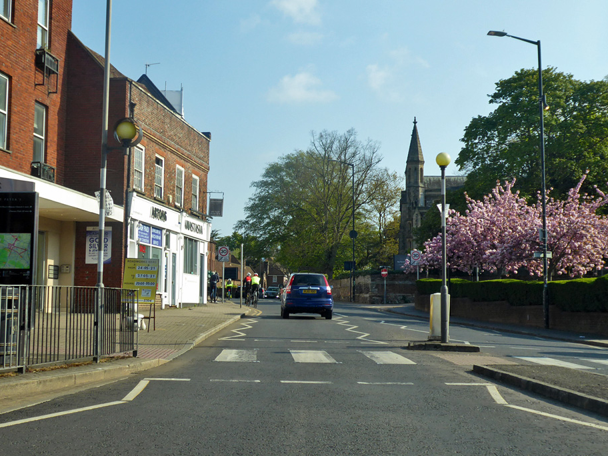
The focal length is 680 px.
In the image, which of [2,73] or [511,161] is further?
[511,161]

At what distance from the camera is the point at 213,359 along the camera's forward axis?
1239cm

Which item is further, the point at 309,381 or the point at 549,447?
the point at 309,381

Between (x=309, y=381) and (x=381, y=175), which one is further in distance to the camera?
(x=381, y=175)

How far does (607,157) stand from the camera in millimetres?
41765

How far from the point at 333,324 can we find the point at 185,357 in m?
10.8

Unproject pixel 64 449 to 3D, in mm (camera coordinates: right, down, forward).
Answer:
(-1873, 1727, 5300)

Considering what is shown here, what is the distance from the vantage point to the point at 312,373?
10.6 m

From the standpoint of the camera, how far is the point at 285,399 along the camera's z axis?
26.3 ft

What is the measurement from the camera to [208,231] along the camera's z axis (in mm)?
37477

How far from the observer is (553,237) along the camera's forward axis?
34.1m

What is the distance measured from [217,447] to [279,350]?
339 inches

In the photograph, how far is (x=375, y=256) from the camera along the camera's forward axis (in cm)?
7315

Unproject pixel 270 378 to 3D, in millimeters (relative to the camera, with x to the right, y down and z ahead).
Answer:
(-491, 2191, 9917)

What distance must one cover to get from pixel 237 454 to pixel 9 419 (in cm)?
261

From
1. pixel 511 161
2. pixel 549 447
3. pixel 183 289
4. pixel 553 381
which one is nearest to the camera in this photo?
pixel 549 447

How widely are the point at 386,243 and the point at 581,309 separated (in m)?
51.9

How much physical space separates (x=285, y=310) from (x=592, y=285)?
34.9ft

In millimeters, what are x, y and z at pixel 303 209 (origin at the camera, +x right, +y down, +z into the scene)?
(-31, -1664, 61847)

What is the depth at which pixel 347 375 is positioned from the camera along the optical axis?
1050 centimetres

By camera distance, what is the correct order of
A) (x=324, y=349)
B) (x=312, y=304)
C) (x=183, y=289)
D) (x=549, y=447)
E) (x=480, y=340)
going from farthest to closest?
(x=183, y=289)
(x=312, y=304)
(x=480, y=340)
(x=324, y=349)
(x=549, y=447)

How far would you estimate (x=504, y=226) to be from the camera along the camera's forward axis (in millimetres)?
37872

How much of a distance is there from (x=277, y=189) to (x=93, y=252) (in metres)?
41.2
